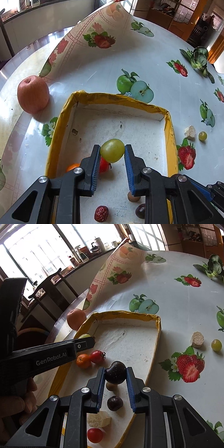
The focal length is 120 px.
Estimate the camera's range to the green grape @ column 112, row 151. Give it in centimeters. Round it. 11 cm
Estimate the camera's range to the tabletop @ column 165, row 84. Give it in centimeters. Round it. 28 cm
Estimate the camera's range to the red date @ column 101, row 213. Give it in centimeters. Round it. 12 cm
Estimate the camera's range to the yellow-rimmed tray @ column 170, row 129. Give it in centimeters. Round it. 20 cm
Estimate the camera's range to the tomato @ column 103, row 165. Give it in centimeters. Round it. 16 cm
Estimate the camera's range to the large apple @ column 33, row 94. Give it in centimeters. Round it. 17 cm
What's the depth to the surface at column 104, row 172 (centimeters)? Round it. 16 cm
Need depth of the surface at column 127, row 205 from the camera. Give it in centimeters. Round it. 15 cm
